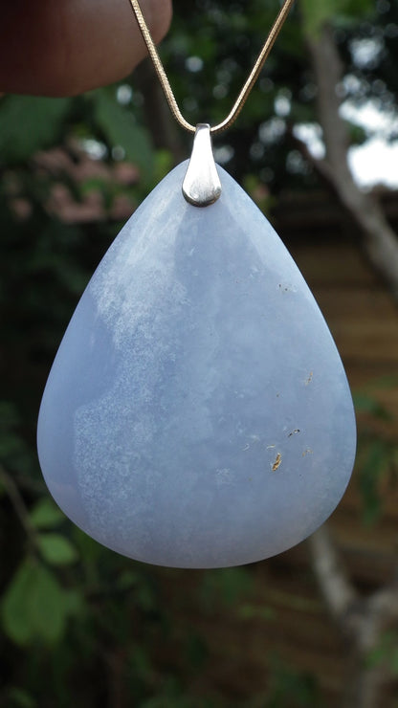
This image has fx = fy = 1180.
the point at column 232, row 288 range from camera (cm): 14.1
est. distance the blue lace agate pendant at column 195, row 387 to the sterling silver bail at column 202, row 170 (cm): 2.6
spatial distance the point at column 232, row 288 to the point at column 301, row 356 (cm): 1.2
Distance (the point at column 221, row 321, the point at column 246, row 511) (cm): 2.3
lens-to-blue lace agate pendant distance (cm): 13.7
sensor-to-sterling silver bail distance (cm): 14.2
